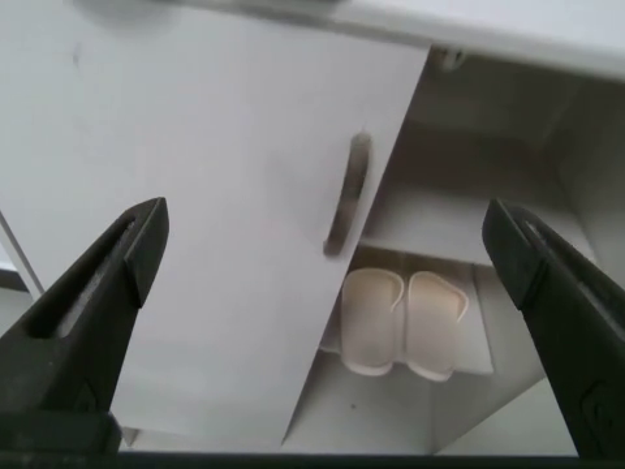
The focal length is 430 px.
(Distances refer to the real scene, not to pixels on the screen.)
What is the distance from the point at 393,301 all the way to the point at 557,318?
1.505ft

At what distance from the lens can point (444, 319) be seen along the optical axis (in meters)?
0.541

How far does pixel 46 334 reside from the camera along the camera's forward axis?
78 millimetres

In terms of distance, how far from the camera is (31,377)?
6.6 centimetres

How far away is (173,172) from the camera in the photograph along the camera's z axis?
0.279m

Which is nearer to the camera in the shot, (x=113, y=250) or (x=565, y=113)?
(x=113, y=250)

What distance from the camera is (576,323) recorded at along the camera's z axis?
0.087m

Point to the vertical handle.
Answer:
(344, 196)

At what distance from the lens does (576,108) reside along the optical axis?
0.440m

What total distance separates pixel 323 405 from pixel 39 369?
0.639m

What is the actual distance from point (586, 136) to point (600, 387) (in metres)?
0.428

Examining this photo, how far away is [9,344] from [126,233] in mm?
38

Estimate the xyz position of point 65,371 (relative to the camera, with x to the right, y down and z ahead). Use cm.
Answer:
(-4.1, 2.3, 6.9)

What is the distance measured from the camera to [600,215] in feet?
1.318

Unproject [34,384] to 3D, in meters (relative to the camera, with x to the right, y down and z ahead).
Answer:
(-0.043, 0.023, 0.064)

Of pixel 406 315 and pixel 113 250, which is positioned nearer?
pixel 113 250

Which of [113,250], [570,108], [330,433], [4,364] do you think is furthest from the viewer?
[330,433]

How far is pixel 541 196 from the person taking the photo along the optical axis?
1.439 feet
